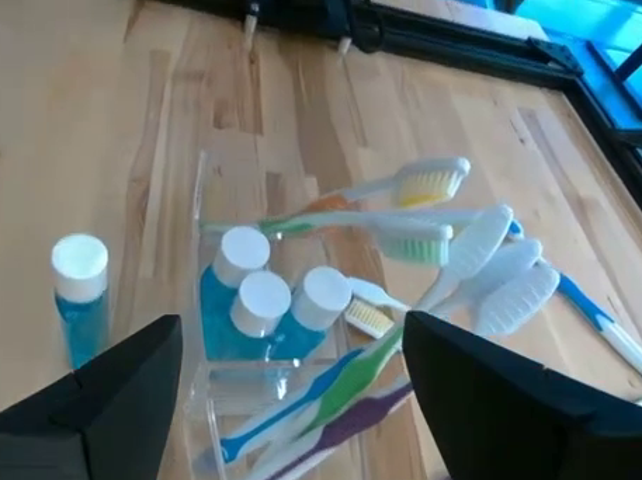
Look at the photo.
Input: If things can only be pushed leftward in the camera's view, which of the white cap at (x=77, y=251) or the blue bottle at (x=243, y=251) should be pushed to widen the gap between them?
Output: The white cap
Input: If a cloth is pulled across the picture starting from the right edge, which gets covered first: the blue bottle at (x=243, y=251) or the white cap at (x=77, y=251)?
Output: The blue bottle
